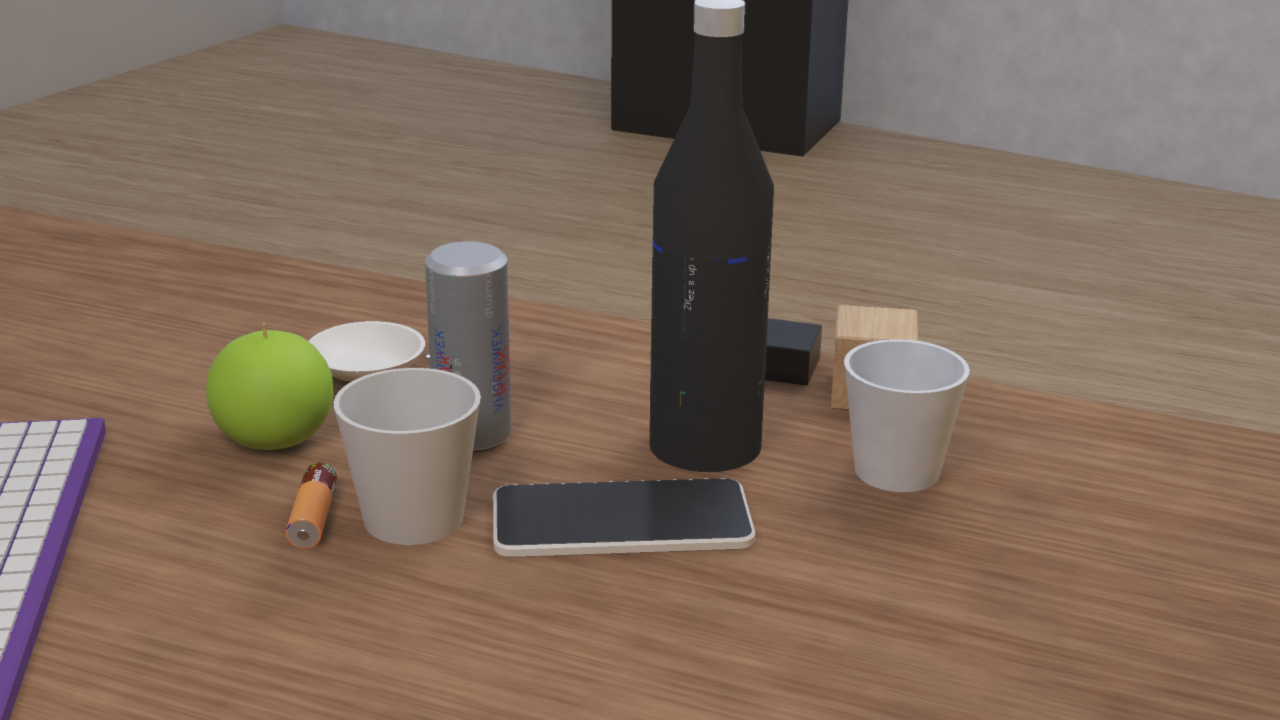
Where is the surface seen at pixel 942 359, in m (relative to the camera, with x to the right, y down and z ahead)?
(0.198, 0.000, 1.085)

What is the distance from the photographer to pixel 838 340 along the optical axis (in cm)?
115.1

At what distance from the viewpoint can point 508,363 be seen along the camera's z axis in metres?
1.102

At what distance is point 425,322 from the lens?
1.302 meters

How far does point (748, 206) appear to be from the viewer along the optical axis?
3.337 feet

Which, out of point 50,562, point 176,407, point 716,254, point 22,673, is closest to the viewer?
point 22,673

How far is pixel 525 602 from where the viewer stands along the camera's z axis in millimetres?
950

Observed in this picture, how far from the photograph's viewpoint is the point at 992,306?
3.161 m

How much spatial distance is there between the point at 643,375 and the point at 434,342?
7.72 inches

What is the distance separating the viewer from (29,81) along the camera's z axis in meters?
4.283

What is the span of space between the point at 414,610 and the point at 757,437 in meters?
0.277

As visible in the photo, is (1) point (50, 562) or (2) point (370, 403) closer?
(1) point (50, 562)

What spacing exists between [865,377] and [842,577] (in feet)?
0.547

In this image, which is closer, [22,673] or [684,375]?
[22,673]

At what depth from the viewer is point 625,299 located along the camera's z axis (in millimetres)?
3170

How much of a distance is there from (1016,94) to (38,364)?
3.104 m

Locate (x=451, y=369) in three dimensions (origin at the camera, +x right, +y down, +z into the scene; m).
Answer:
(-0.123, 0.006, 1.081)
